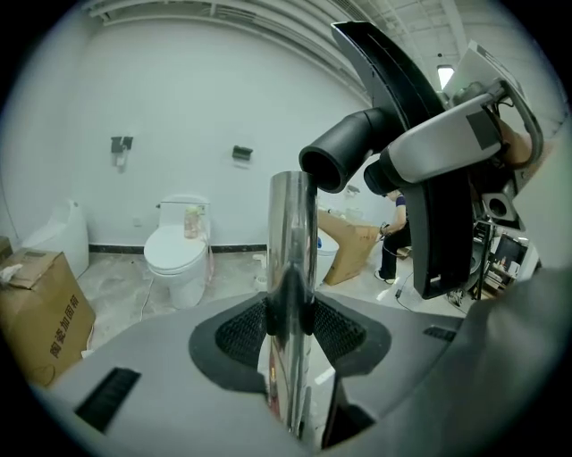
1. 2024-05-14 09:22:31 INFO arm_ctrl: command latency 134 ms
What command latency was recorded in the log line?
The log line recorded a command latency of 134 ms.
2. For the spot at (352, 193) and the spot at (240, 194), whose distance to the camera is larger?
the spot at (352, 193)
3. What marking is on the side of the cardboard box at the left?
It has dark Chinese characters printed on it.
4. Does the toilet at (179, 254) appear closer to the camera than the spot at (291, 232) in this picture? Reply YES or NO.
NO
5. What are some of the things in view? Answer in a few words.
Toilets, cardboard boxes, a metal tube, robot parts
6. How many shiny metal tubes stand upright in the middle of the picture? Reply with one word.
One
